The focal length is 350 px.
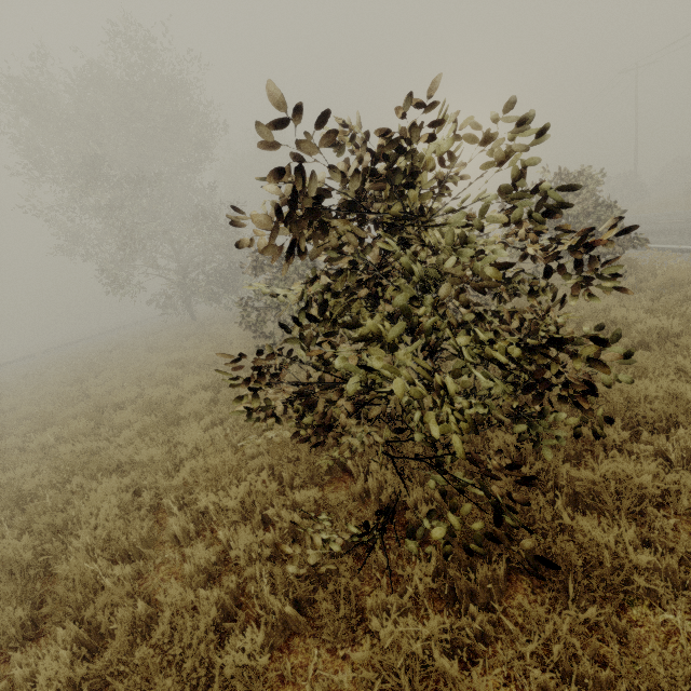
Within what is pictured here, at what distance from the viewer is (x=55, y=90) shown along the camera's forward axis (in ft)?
68.6

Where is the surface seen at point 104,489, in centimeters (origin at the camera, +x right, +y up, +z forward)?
(-344, -206, 493)

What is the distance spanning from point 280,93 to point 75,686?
4.61 meters

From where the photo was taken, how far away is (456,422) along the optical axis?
2.21 meters

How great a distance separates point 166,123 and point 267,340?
57.5ft

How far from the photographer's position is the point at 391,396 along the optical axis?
11.2ft

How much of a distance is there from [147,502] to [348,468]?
3028 millimetres

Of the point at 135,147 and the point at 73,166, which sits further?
the point at 135,147

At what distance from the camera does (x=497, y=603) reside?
8.46ft

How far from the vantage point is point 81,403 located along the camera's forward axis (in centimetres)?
1092

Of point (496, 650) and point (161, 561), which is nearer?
point (496, 650)

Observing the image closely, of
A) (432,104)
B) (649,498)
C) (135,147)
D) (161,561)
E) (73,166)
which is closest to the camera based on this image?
(432,104)

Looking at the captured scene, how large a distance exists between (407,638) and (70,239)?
3386 cm

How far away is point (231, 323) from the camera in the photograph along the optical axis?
20719 mm

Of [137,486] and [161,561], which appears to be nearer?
[161,561]

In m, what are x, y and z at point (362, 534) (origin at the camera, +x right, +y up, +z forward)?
(0.14, -1.62, 2.95)

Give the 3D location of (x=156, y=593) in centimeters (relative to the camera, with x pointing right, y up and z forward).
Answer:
(-204, -267, 372)

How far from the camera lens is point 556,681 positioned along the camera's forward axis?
2102mm

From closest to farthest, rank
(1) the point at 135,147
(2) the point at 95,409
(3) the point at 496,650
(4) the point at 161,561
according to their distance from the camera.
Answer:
(3) the point at 496,650 < (4) the point at 161,561 < (2) the point at 95,409 < (1) the point at 135,147

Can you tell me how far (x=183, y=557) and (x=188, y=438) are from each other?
90.1 inches

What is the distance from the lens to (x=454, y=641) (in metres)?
2.45

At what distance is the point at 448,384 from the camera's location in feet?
7.45
